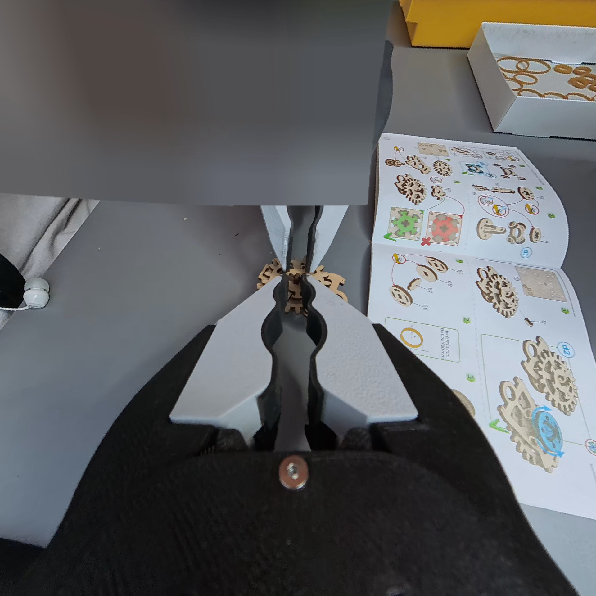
Operator: Is point (83, 398) at less than 6 cm from the camera?
Robot: no
Operator: distance camera point (399, 281)
Use centimeters.
Robot: Point (399, 281) lies at roughly 18.1 cm from the camera.
Operator: From this vantage point, how far off is point (228, 561)? Use centimeters.
Robot: Point (228, 561) sits 4.0 cm from the camera.
